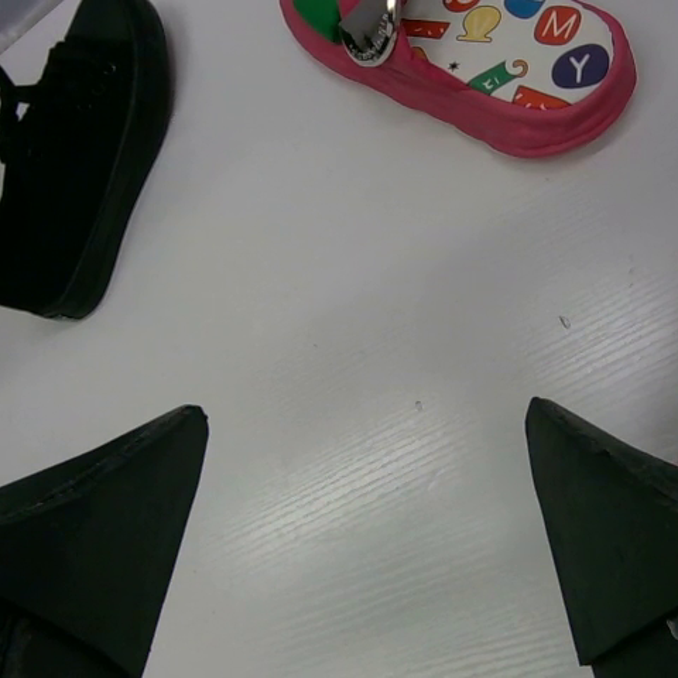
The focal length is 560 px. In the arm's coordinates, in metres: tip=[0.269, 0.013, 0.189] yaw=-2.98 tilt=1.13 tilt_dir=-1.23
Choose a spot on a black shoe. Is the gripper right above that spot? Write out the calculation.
Black shoe: at (78, 156)
Going straight down, the gripper lands at: (486, 442)
Offset right in the image ≈ -0.253 m
Offset up in the image ≈ 0.195 m
Image right, in the arm's axes = (cos(yaw), sin(yaw)) = (cos(-2.98), sin(-2.98)) = (-0.987, -0.161)
Image up, in the arm's axes = (-sin(yaw), cos(yaw)) = (0.161, -0.987)
Move = offset right · image right + offset up · image up = -0.253 · (-0.987, -0.161) + 0.195 · (0.161, -0.987) = (0.281, -0.152) m
New position = tip + move = (0.269, 0.013) + (0.281, -0.152) = (0.550, -0.139) m
Distance to move = √(0.281² + (-0.152)²) = 0.319 m
Lined up (within 0.02 m)? 0.319 ≥ 0.02, so no
